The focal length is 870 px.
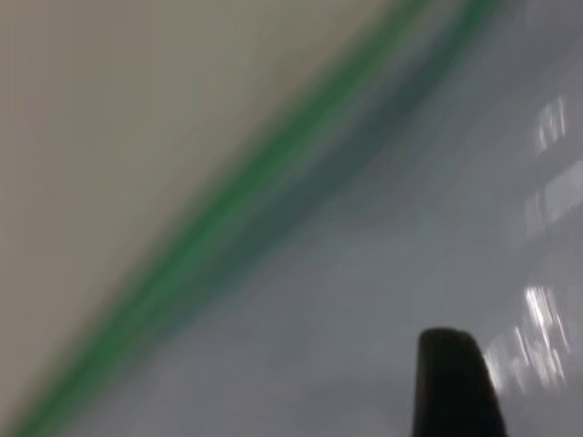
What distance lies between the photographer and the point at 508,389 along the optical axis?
27.9cm

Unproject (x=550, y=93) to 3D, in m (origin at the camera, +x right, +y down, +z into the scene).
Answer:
(0.090, -0.043, 0.300)

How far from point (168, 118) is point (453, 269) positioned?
11.8 cm

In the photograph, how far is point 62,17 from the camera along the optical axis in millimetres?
340

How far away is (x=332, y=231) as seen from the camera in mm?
298

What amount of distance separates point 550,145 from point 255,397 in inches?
5.12

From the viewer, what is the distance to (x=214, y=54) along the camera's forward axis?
12.83 inches

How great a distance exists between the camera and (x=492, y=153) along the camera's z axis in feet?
0.968

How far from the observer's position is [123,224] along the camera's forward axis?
12.34 inches

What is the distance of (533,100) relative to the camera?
0.984 ft

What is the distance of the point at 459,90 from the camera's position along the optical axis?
0.999 feet

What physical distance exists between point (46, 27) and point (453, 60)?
0.514 feet

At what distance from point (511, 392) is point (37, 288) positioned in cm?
16.6

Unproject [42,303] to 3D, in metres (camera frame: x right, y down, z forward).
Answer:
(-0.088, 0.030, 0.311)

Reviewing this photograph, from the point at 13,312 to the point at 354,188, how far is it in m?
0.128

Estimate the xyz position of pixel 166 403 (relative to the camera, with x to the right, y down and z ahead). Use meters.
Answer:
(-0.042, 0.062, 0.295)

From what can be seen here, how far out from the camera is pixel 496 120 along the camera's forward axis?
29.9cm

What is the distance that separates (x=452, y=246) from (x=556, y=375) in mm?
52
